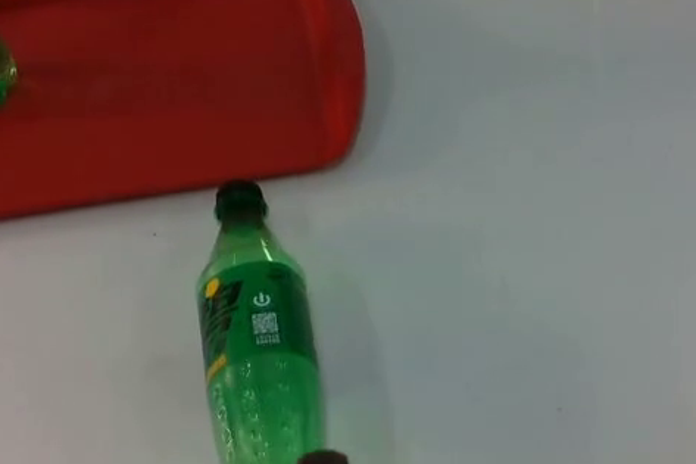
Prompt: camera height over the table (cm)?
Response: It's 42.3 centimeters up.

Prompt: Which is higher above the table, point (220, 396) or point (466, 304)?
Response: It's point (220, 396).

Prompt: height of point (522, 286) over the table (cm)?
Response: It's 0.0 centimeters up.

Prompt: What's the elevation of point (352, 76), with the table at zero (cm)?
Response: It's 2.8 centimeters up.

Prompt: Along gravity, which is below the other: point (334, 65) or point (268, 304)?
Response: Point (334, 65) is lower.

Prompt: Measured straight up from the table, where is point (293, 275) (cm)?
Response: Its height is 5.1 centimeters.

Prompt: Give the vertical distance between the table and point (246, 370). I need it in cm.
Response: It's 6.0 centimeters up.

